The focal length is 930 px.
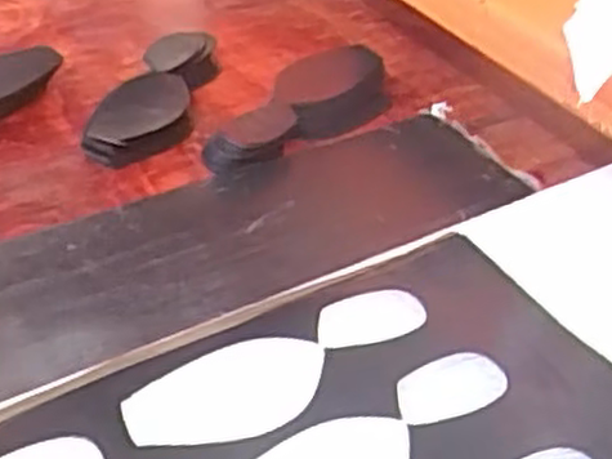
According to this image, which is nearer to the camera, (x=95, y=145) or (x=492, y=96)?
(x=95, y=145)

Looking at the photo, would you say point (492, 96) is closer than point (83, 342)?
No

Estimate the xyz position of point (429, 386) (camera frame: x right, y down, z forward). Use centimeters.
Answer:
(6.8, 8.7, 52.2)

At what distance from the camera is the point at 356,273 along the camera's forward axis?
58.3 centimetres

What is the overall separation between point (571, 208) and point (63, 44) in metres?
0.498

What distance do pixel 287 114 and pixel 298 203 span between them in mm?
102

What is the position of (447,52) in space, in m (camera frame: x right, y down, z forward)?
(0.136, -0.171, 0.906)

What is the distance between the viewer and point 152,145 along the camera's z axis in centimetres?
72.8

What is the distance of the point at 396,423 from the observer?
0.496m

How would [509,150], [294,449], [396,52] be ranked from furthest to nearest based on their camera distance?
[396,52] → [509,150] → [294,449]

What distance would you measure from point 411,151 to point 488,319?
0.232 metres

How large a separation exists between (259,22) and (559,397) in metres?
0.554

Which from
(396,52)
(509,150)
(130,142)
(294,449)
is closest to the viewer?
(294,449)

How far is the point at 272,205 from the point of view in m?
0.690

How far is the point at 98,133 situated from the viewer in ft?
2.329

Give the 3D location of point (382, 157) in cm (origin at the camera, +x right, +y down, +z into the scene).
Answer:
(6.1, -5.8, 76.0)

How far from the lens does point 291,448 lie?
0.479m

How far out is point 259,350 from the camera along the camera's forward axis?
20.71 inches

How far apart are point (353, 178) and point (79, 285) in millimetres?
238

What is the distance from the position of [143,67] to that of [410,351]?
39.7 centimetres

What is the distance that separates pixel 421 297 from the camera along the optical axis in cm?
57.8

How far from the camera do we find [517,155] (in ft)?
2.599

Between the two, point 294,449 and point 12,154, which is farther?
point 12,154
